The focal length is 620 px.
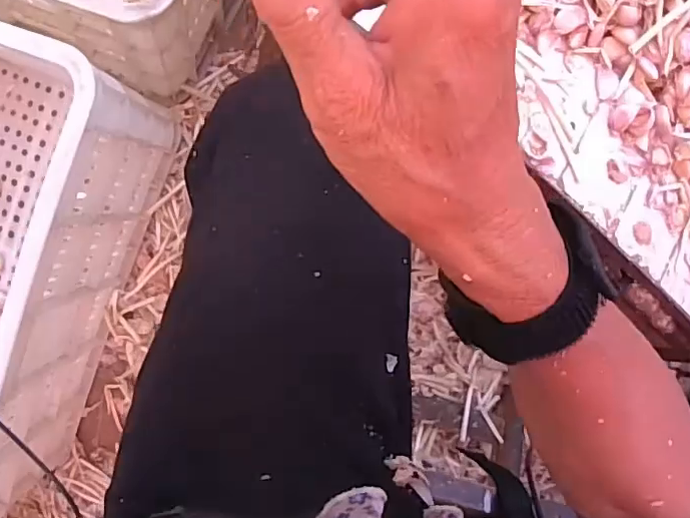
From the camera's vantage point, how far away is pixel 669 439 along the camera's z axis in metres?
0.23

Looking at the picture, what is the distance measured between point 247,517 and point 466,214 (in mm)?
310

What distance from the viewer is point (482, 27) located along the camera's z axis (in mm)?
142

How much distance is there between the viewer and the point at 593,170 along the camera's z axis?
481mm

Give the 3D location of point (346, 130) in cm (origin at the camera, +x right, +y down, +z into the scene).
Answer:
(0.1, -3.3, 15.8)

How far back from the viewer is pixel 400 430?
400mm

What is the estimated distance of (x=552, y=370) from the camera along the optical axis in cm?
20.7

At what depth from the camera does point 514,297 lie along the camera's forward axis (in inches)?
7.23

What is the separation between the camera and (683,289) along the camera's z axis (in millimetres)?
503

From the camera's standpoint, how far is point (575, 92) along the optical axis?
479 millimetres

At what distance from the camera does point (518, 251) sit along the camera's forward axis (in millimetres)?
177

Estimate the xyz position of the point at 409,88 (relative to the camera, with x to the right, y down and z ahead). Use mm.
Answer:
(17, -42, 150)

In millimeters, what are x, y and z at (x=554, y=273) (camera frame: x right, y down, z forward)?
(66, 5, 187)
